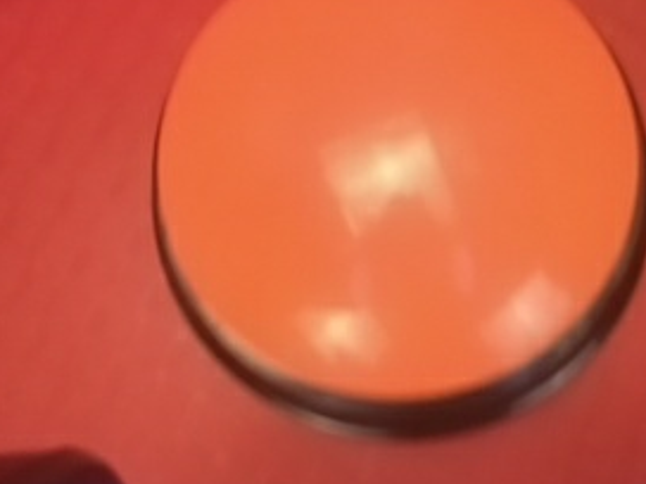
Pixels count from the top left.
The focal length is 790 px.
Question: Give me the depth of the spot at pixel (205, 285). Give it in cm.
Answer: Approx. 11.5 centimeters.

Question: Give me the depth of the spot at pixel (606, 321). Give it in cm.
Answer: Approx. 12.3 centimeters.

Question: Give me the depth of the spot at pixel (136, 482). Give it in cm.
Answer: Approx. 14.8 centimeters.

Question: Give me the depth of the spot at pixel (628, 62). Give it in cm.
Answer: Approx. 14.6 centimeters.

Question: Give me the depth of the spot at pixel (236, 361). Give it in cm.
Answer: Approx. 12.7 centimeters.

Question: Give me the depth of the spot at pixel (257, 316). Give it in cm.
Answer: Approx. 11.3 centimeters.

